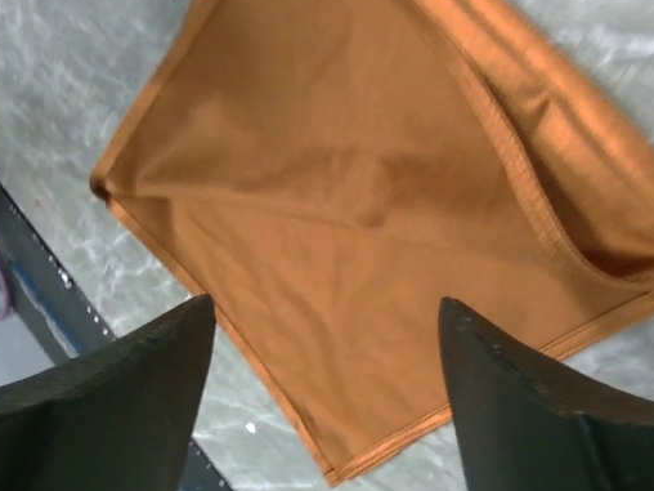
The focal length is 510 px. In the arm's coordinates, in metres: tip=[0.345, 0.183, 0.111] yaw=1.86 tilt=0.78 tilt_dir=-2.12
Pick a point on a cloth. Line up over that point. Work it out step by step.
Cloth: pixel (355, 143)
Spot straight below the gripper: (450, 231)
Error right in the picture ≈ -0.049 m
Error up in the picture ≈ 0.035 m
Picture right, in the arm's axes = (cos(yaw), sin(yaw)) = (cos(1.86), sin(1.86)) = (-0.285, 0.958)
Picture up, in the arm's axes = (-sin(yaw), cos(yaw)) = (-0.958, -0.285)
Move = error right × picture right + error up × picture up = -0.049 × (-0.285, 0.958) + 0.035 × (-0.958, -0.285) = (-0.020, -0.057) m
Goal = tip + move = (0.345, 0.183) + (-0.020, -0.057) = (0.325, 0.126) m
Length of the move = √((-0.020)² + (-0.057)²) = 0.060 m
Lined up before moving (within 0.02 m)? 0.060 ≥ 0.02, so no
